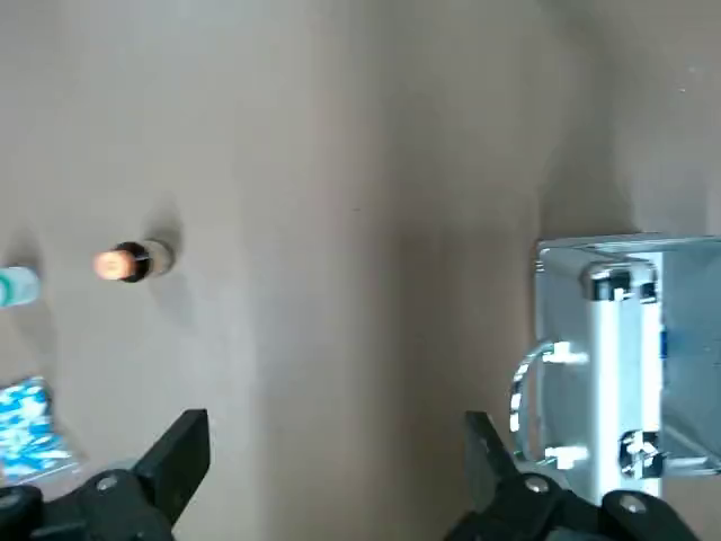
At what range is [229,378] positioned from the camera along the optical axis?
554mm

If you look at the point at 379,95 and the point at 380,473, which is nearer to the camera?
the point at 379,95

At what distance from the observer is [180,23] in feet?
1.666

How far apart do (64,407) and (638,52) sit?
837mm

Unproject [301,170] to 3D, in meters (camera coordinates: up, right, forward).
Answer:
(0.128, -0.074, 0.529)

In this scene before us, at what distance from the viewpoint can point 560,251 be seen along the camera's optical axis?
39.0 centimetres

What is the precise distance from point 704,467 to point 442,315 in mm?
302

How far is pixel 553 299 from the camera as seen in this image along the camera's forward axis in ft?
1.284

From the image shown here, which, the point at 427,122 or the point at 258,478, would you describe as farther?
the point at 258,478

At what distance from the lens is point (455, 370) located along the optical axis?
55.8cm

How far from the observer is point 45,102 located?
51.4 centimetres

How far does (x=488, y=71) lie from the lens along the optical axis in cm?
52.1

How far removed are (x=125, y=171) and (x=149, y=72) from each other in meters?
0.120

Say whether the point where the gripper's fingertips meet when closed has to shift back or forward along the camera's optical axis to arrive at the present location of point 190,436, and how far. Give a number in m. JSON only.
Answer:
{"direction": "back", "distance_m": 0.030}

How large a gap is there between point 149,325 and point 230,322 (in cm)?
10.2

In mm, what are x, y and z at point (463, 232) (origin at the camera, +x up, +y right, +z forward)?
(54, 125, 541)

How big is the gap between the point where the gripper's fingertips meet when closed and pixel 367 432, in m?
0.436

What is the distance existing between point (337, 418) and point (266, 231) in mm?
254

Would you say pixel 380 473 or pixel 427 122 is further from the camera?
pixel 380 473

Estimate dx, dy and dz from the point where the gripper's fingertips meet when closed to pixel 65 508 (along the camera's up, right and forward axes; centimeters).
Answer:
(0.0, -5.7, -6.1)

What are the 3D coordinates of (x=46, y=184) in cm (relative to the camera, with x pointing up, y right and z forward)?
(11.2, -38.2, 52.4)

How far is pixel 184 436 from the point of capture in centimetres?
12.2

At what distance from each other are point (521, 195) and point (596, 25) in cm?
21.9

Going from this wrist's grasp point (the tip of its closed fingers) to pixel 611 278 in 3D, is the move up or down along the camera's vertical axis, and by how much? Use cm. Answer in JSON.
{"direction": "up", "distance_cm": 4.9}

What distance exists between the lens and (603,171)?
1.760ft
